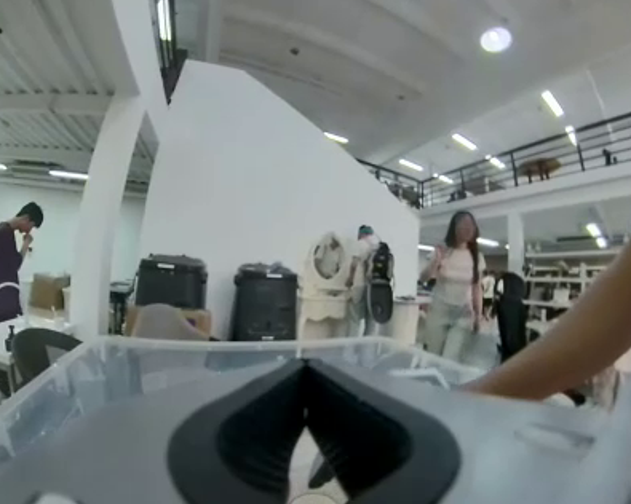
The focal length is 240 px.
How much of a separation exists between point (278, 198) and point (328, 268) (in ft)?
3.604

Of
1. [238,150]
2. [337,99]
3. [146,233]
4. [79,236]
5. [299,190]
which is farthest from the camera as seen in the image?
[337,99]

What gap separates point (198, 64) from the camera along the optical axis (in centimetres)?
250.7

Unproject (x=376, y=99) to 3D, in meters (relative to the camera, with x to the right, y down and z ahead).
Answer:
(1.813, -4.420, 6.214)

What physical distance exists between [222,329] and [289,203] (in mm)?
1691

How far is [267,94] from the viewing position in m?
2.909

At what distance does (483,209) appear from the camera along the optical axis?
14.798ft

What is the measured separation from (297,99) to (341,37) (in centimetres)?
244.2

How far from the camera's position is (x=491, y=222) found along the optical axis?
4.848m

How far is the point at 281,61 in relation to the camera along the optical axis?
5.030m

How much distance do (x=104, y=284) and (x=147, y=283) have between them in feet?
1.089

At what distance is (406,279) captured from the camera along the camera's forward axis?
3748mm

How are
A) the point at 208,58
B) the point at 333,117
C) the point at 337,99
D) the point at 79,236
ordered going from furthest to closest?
the point at 333,117
the point at 337,99
the point at 208,58
the point at 79,236

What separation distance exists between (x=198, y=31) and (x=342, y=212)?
4230 millimetres

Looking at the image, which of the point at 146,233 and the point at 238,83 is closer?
the point at 146,233

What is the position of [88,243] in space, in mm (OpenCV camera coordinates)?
(-1606, -54, 1303)

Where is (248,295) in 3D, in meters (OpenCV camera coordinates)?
(-0.567, 0.376, 1.976)

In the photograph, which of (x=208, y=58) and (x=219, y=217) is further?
(x=208, y=58)

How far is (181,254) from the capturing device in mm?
2346

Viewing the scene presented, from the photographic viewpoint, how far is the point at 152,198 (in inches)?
88.55

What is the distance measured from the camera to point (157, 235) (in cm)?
225.3

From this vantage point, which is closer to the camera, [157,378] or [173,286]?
[157,378]

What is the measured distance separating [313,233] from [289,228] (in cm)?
33.2
